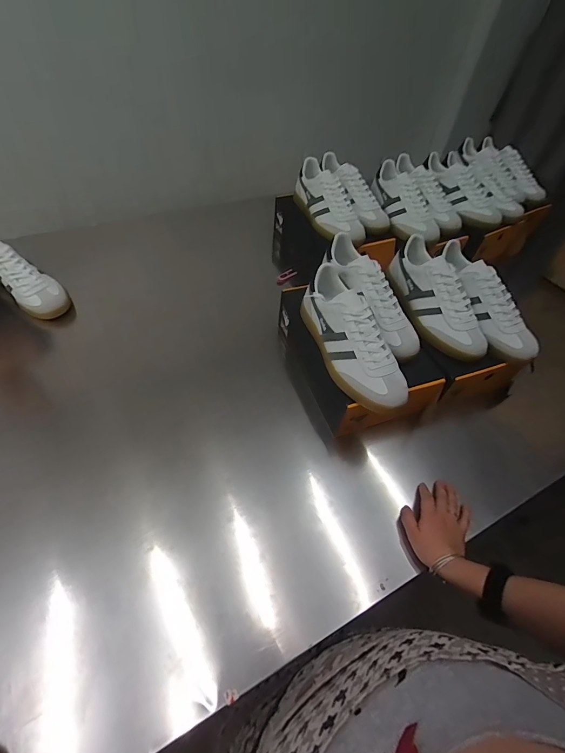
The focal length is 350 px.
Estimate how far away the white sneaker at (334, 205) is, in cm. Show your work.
Edges: (305, 158), (361, 243)
Real size parallel to the image plane ≈ 26.0 cm
Size in the image = √((361 − 305)² + (243 − 158)²) = 102 px
Depth = focal length × real size ÷ size in the image = 350 × 26.0 ÷ 102 = 89.2 cm
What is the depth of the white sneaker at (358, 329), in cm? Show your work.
Edges: (319, 268), (392, 410)
Real size parallel to the image plane ≈ 27.5 cm
Size in the image = √((392 − 319)² + (410 − 268)²) = 160 px
Depth = focal length × real size ÷ size in the image = 350 × 27.5 ÷ 160 = 60.2 cm
